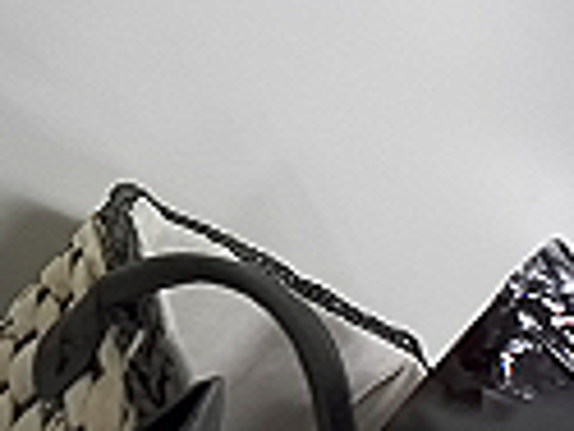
Could you estimate how far pixel (401, 107) is from the camera? [millimeters]
Answer: Somewhere near 402 millimeters.
whether pixel (195, 29) is farther from the viewer than pixel (557, 84)
Reply YES or NO.
Answer: NO
What's the distance from my viewpoint to pixel (539, 38)? [millimeters]
Answer: That's 432 millimeters.
